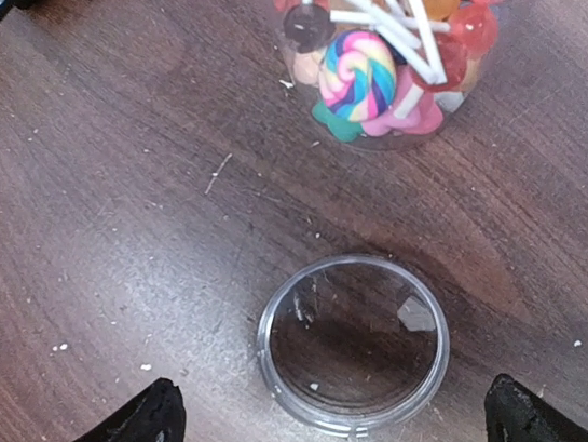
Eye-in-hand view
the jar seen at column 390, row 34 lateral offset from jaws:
right: 1.3 cm
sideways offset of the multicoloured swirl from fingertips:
right: 0.6 cm
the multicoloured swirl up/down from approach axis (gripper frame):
up: 8.4 cm
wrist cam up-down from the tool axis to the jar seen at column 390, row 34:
up: 9.2 cm
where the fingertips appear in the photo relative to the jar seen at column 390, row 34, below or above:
below
